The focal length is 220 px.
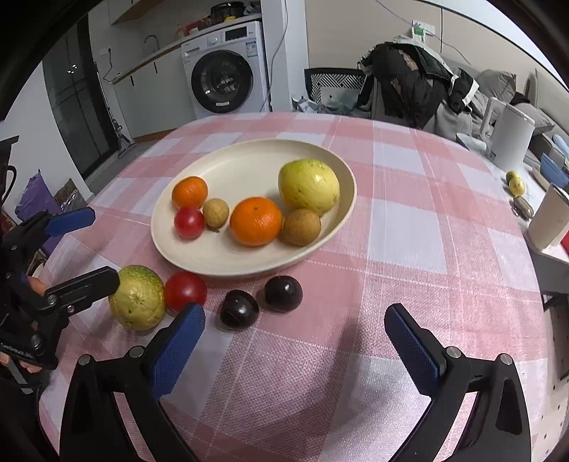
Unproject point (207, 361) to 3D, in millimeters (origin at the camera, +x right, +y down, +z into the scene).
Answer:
(-63, 84, 132)

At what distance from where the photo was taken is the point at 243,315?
13.7cm

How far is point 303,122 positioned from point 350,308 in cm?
38.0

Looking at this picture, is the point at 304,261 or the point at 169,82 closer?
the point at 304,261

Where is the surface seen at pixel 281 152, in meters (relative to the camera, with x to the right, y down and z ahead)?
(-0.018, -0.127, 0.277)

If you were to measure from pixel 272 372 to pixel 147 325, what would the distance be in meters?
0.10

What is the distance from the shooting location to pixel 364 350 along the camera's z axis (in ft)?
0.43

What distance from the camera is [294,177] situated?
0.580 ft

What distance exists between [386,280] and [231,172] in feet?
0.73

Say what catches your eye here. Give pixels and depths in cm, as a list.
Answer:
- red tomato (189, 222): 18.5 cm
- yellow-green guava (308, 186): 17.5 cm
- green guava (137, 297): 11.9 cm
- cream plate (242, 160): 27.8 cm

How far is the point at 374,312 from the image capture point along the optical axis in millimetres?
149

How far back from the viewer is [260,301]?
162 mm

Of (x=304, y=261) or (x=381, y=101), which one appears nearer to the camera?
(x=304, y=261)

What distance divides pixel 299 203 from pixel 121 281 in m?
0.15

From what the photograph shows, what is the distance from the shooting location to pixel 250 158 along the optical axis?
0.918 feet

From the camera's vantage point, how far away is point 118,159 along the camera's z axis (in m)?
1.83

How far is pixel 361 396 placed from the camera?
112 mm

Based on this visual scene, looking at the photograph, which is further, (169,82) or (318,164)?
(169,82)
